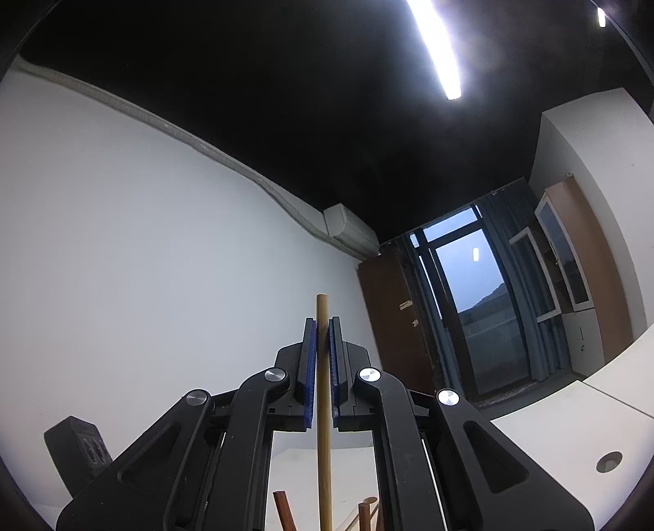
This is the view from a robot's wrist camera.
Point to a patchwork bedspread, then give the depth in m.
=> The camera can't see the patchwork bedspread from here.
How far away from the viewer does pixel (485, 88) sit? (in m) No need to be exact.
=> In this image, the depth of pixel (485, 88) is roughly 1.4 m.
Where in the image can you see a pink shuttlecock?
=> This photo doesn't show any pink shuttlecock.
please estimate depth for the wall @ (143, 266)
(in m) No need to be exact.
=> The wall @ (143, 266) has a depth from the camera of 0.7 m.
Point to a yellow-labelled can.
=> There isn't a yellow-labelled can in this view.
